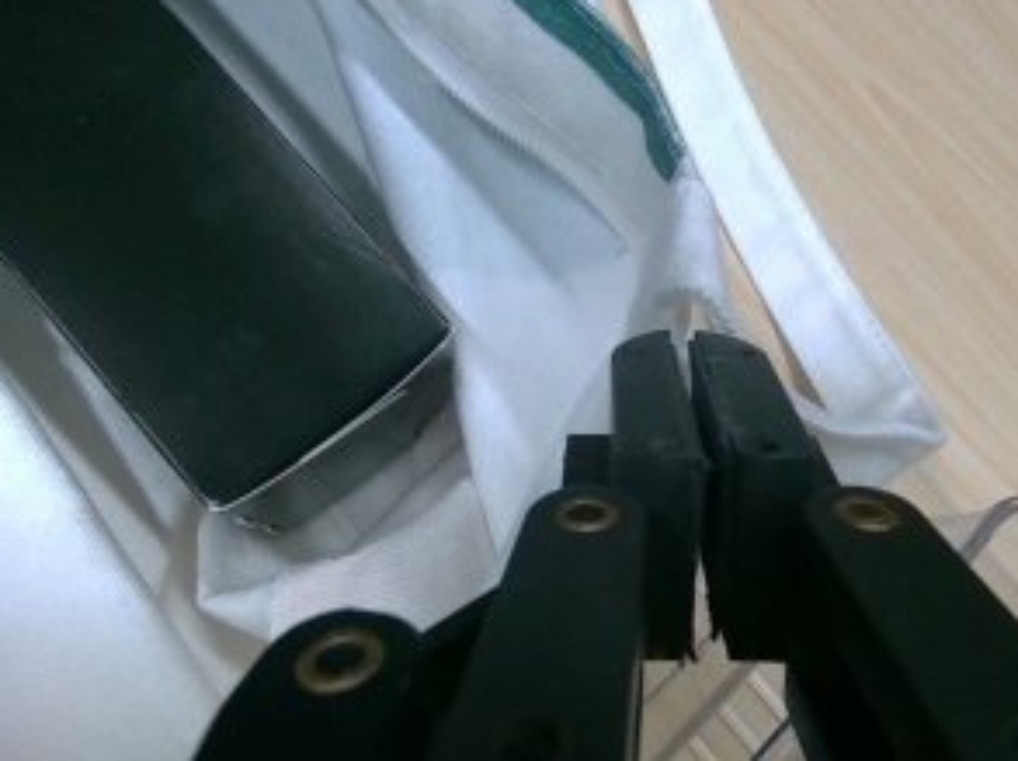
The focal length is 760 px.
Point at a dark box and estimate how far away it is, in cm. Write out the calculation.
Location: (206, 272)
Opposite edges: (33, 291), (250, 100)
Apparent size = √((250 - 33)² + (291 - 100)²) = 289 px
Actual size ≈ 4.8 cm
Distance = focal length × actual size / apparent size = 760 × 4.8 / 289 = 12.6 cm
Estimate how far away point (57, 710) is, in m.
0.125
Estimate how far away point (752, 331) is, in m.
0.213
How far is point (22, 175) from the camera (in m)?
0.125
